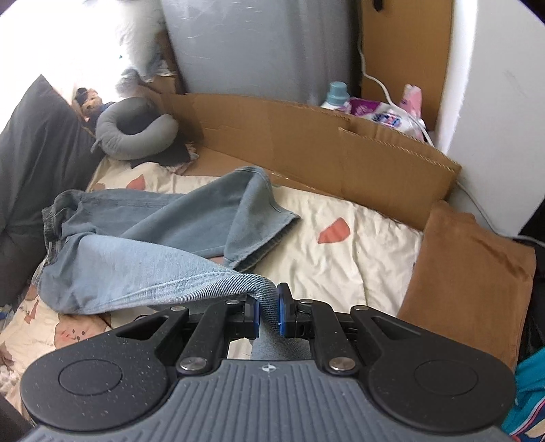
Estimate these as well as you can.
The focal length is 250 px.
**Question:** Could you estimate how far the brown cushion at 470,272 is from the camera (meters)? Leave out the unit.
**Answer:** 0.305

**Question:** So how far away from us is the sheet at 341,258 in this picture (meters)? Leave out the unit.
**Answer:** 0.481

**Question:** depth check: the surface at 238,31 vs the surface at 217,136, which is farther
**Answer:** surface at 217,136

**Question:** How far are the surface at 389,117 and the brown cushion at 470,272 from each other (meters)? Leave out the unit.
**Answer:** 0.329

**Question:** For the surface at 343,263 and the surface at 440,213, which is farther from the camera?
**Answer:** surface at 343,263

